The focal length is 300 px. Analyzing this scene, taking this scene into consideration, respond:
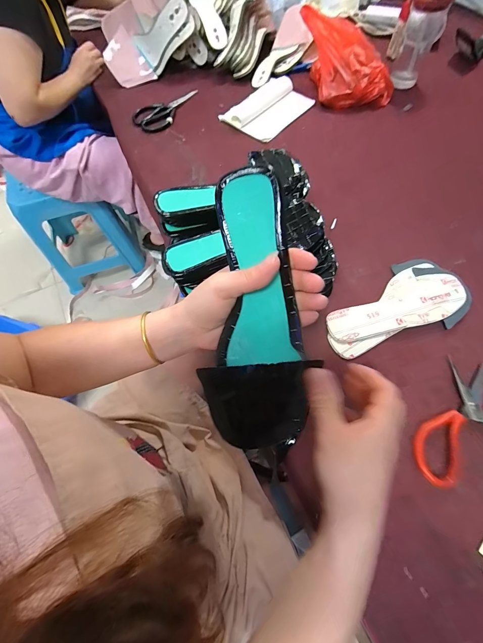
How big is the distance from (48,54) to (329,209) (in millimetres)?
817

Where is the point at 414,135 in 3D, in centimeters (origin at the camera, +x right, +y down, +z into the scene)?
(40.5, -43.7, 70.2)

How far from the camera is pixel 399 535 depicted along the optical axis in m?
0.376

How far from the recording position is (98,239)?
4.857 ft

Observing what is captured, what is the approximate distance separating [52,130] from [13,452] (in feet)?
3.308

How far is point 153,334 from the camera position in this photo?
0.996 ft

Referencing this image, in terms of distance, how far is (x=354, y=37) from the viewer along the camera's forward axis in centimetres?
73.8

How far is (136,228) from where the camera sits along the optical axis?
1.519 m

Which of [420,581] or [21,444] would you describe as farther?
[420,581]

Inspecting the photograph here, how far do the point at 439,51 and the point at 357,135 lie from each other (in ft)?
1.410

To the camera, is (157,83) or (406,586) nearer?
(406,586)

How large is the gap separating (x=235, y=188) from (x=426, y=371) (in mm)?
391

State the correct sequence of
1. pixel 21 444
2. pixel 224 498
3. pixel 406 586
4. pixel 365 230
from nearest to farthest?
pixel 21 444, pixel 406 586, pixel 224 498, pixel 365 230

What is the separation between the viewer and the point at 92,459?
0.207 m

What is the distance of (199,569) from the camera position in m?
0.206

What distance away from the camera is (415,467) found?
0.401 metres

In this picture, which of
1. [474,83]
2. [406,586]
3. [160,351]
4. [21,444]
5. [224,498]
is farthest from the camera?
[474,83]

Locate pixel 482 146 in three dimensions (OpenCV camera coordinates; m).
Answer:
(0.544, -0.396, 0.673)

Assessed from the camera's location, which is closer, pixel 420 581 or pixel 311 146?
pixel 420 581

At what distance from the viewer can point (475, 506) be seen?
1.259 feet

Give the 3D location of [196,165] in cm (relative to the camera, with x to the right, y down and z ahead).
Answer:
(-10.2, -35.4, 67.9)

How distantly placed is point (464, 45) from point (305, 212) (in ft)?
2.760

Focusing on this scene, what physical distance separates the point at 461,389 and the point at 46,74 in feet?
3.809
